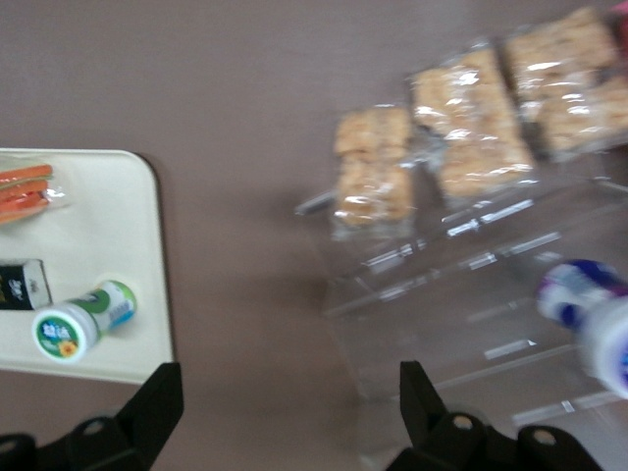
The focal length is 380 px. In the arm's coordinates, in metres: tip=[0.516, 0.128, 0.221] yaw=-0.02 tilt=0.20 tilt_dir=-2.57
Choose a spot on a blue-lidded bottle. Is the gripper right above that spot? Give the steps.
Blue-lidded bottle: at (579, 294)
Where the gripper would land: (347, 235)
Gap right in the image: about 0.152 m
Gap up in the image: about -0.003 m
Image right, in the arm's axes = (cos(yaw), sin(yaw)) = (cos(-0.02), sin(-0.02)) = (1.000, -0.020)
Image up, in the arm's axes = (-sin(yaw), cos(yaw)) = (0.020, 1.000)
Move = gap right * image right + gap up * image up = 0.152 * (1.000, -0.020) + (-0.003) * (0.020, 1.000) = (0.152, -0.006) m
Goal = tip + move = (0.516, 0.128) + (0.152, -0.006) = (0.668, 0.122) m
Distance to move = sqrt(0.152^2 + (-0.006)^2) = 0.152 m
Lined up (within 0.02 m)? 0.152 >= 0.02, so no
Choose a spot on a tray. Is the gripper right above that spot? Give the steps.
Tray: at (108, 235)
Where the gripper would land: (347, 235)
Gap right in the image: about -0.259 m
Gap up in the image: about -0.003 m
Image right, in the arm's axes = (cos(yaw), sin(yaw)) = (cos(-0.02), sin(-0.02)) = (1.000, -0.020)
Image up, in the arm's axes = (-sin(yaw), cos(yaw)) = (0.020, 1.000)
Move = gap right * image right + gap up * image up = -0.259 * (1.000, -0.020) + (-0.003) * (0.020, 1.000) = (-0.259, 0.002) m
Goal = tip + move = (0.516, 0.128) + (-0.259, 0.002) = (0.257, 0.130) m
Distance to move = sqrt((-0.259)^2 + 0.002^2) = 0.259 m
Lined up (within 0.02 m)? 0.259 >= 0.02, so no
